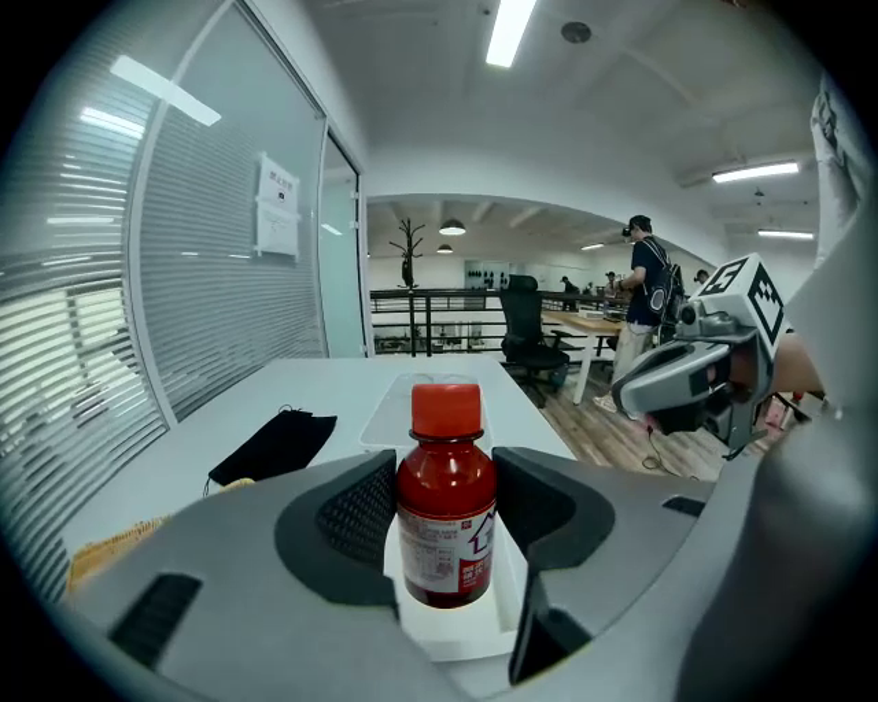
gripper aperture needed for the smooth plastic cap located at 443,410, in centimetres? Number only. 2.7
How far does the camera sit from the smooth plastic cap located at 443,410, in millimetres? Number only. 77
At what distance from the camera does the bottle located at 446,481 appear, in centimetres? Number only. 7.1
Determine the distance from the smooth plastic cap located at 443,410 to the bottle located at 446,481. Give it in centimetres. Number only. 2.8
